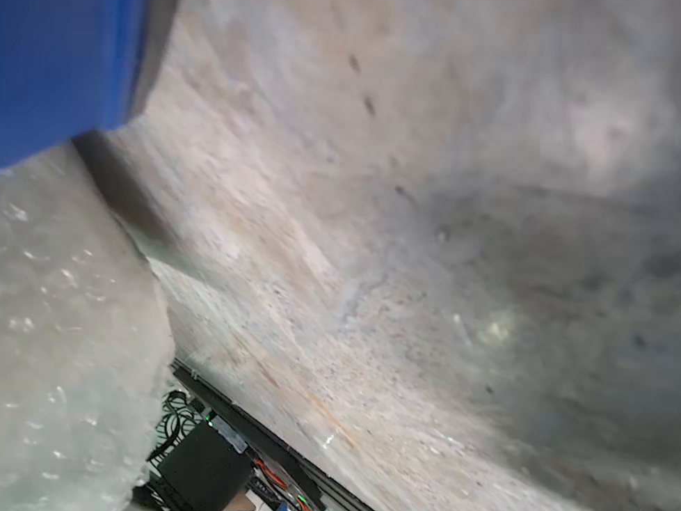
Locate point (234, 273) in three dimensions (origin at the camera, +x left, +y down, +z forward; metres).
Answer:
(0.030, 0.006, 0.136)

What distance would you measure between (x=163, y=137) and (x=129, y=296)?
0.055m

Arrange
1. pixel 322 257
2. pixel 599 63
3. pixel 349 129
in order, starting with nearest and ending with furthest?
pixel 599 63 → pixel 349 129 → pixel 322 257

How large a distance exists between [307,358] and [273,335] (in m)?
0.016

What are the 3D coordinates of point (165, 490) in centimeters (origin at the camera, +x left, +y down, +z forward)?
(13.3, 16.8, 34.9)

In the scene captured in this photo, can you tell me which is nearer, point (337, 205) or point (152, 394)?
point (337, 205)

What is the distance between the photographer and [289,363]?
0.157m

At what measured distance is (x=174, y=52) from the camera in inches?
3.08

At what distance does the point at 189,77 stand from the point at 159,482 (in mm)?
351

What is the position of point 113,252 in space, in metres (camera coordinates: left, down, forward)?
(0.064, 0.000, 0.139)

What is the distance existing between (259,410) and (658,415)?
0.846 feet

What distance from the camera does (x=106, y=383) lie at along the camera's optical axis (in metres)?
0.136

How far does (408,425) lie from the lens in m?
0.114

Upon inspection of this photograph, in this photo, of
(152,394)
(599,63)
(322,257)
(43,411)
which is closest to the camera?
(599,63)

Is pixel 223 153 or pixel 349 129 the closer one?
pixel 349 129

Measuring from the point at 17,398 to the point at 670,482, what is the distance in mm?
141

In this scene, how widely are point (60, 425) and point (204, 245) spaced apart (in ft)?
0.195

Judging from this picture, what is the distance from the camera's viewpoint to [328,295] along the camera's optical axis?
9.8 cm

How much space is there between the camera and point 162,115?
10.0cm

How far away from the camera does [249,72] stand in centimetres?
6.7

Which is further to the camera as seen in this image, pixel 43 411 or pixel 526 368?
pixel 43 411

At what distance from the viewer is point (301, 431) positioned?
22.5 cm

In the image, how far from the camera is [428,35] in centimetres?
4.5
